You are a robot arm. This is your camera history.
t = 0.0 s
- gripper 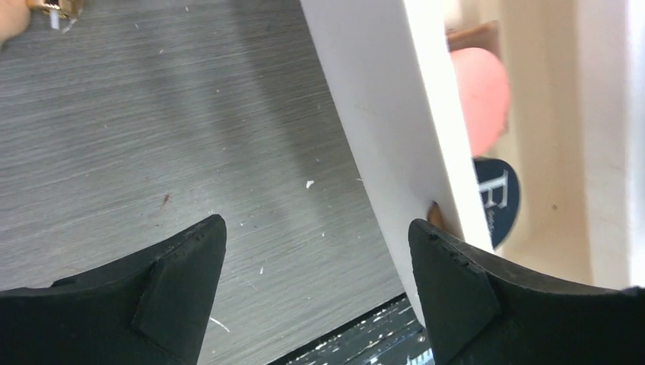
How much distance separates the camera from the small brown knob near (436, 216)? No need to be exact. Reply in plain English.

Looks like 14 centimetres.

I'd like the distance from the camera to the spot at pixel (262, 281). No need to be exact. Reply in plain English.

Depth: 35 centimetres.

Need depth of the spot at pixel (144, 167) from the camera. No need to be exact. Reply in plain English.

28 centimetres.

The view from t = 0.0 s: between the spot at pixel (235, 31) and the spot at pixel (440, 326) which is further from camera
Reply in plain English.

The spot at pixel (235, 31) is more distant.

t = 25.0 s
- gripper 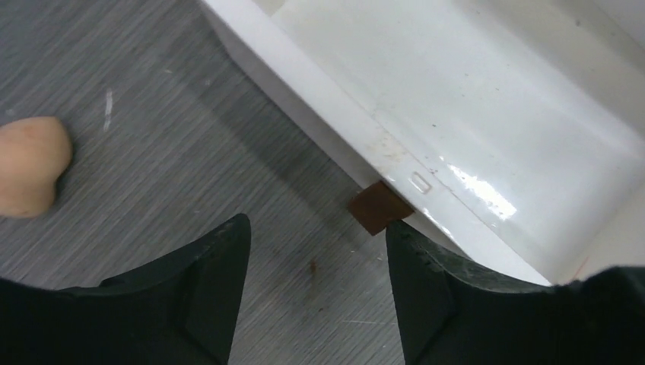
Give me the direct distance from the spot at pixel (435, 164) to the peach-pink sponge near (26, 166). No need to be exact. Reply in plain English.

It comes to 22 centimetres.

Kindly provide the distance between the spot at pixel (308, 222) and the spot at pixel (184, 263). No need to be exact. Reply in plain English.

About 11 centimetres apart.

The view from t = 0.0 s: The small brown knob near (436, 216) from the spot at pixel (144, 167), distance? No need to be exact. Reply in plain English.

Straight line: 25 centimetres.

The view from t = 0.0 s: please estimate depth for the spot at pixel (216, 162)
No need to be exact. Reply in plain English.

About 31 centimetres from the camera.

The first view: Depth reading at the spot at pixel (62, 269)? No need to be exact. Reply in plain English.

Depth: 27 centimetres.

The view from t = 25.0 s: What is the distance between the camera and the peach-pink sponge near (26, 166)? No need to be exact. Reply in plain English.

It's about 16 centimetres away.

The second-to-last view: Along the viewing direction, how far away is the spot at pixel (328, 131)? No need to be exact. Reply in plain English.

The camera is 36 centimetres from the spot at pixel (328, 131).

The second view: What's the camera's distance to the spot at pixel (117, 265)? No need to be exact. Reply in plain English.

Maybe 19 centimetres.

